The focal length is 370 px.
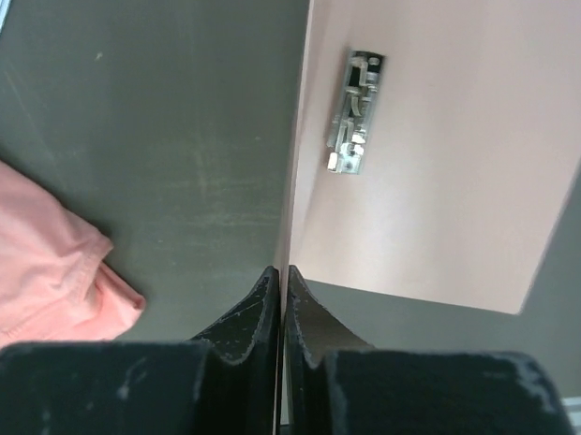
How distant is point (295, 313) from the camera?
0.09 m

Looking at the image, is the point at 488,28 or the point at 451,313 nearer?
the point at 488,28

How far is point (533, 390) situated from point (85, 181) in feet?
1.13

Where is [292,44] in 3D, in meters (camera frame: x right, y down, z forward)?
(0.002, -0.139, 0.295)

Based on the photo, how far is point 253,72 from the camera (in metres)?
0.30

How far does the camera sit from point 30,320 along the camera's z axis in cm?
32.5

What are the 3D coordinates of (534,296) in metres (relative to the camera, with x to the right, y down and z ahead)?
(0.249, 0.080, 0.369)

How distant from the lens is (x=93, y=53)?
287 millimetres

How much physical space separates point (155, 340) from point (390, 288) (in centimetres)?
23.4

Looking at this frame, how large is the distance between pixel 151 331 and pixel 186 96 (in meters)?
0.22

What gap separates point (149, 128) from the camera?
0.998ft

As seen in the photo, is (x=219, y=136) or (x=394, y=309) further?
(x=394, y=309)

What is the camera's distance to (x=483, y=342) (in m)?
0.38

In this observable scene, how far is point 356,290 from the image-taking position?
0.35 m

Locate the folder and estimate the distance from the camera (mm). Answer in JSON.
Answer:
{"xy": [431, 182], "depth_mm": 331}

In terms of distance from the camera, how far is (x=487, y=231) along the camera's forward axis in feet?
1.14

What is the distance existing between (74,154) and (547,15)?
409 mm

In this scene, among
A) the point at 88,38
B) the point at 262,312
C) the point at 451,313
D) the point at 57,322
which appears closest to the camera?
the point at 262,312
